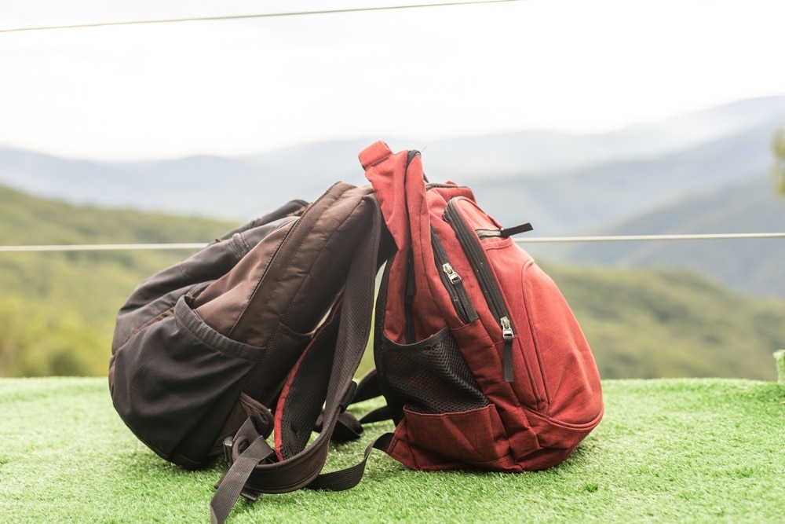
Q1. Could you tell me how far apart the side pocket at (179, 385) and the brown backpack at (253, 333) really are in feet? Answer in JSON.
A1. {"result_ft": 0.4}

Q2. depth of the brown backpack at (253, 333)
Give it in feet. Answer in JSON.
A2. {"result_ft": 4.2}

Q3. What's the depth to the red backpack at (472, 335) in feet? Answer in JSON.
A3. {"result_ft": 4.1}

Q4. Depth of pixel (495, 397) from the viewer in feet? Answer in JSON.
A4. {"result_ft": 4.2}

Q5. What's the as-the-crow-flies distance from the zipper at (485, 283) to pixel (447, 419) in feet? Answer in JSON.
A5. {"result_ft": 0.6}

